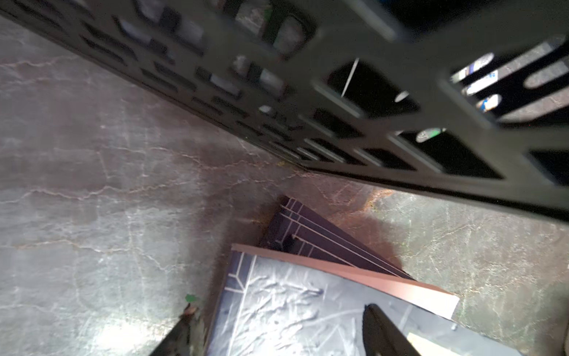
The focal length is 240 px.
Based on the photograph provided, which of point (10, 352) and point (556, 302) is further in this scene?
point (556, 302)

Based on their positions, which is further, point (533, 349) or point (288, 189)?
point (533, 349)

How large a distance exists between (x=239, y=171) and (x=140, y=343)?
10.5 cm

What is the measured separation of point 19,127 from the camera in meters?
0.11

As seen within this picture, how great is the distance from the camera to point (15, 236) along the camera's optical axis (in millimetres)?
112

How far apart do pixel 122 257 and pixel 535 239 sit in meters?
0.41

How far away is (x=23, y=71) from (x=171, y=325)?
0.449 ft

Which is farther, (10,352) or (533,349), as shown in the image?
(533,349)

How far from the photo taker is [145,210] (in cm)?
13.0

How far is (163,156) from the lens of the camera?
0.13 meters

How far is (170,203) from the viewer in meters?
0.14

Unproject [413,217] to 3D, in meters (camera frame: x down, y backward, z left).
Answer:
(0.031, -0.207, -0.108)

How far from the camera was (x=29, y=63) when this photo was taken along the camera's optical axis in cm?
10.8

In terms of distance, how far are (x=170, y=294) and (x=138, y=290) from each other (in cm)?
1.6

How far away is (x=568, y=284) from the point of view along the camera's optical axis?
1.080 feet

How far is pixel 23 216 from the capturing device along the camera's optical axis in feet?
0.37

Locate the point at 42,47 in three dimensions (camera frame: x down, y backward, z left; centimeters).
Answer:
(-5.5, -10.9, 10.8)
